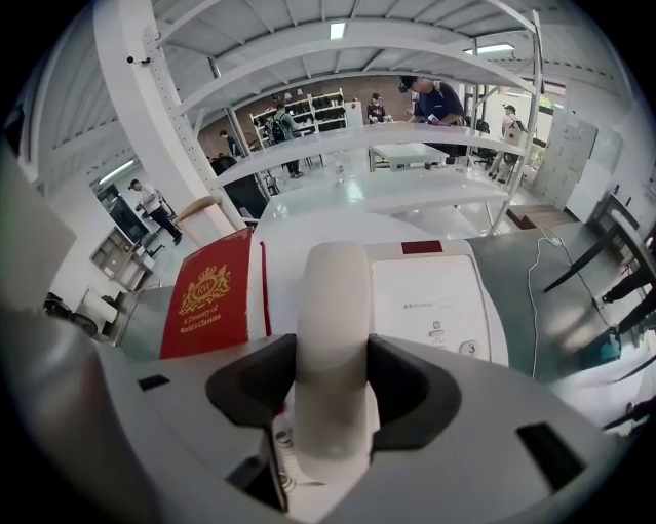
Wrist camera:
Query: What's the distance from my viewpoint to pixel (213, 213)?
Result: 0.734 m.
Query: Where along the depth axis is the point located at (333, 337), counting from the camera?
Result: 0.086 m.
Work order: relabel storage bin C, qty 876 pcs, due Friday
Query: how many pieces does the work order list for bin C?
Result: The work order lists 876 pcs for bin C.
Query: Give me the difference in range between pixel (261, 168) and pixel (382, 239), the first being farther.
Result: 0.396 m.
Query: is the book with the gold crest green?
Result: No, it's red.
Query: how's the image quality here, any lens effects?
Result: Strong fisheye distortion, dark corners
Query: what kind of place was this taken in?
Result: A large, bright indoor workspace with white beams and several people around.
